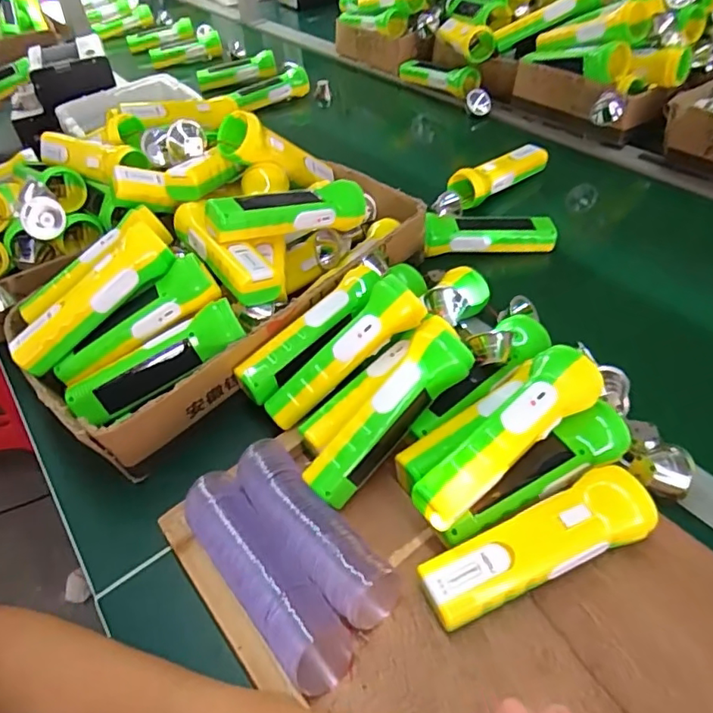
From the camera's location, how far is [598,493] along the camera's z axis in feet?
1.332

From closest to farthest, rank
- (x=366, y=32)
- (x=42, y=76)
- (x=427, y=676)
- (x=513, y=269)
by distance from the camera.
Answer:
1. (x=427, y=676)
2. (x=513, y=269)
3. (x=42, y=76)
4. (x=366, y=32)

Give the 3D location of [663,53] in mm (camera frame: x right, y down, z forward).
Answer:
(423, -422, 774)

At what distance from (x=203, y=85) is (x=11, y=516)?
0.988 meters

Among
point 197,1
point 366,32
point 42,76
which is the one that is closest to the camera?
point 42,76

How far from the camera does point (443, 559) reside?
38.5 centimetres

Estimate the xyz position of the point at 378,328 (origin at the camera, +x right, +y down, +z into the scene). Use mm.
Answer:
(17, -25, 466)

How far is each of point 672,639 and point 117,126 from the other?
71.0cm

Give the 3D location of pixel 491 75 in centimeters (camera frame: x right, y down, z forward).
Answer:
(23.0, -48.5, 93.5)

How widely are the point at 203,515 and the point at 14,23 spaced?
1.306 m

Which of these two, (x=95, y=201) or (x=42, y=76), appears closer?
(x=95, y=201)

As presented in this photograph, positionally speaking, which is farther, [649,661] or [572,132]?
[572,132]

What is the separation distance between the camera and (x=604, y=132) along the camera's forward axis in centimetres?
82.3

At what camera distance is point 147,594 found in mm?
405

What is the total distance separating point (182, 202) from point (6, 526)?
93.4 cm

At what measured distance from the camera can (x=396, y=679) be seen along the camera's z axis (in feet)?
1.208

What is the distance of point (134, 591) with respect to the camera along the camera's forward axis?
0.406m

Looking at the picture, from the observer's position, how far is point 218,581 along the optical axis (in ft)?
1.275

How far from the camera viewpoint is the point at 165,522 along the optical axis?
42.2 centimetres

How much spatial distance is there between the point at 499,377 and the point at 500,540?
0.484 ft

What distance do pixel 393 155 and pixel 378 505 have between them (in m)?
0.859

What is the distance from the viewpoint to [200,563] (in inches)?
15.71

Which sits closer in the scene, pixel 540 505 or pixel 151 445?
pixel 540 505
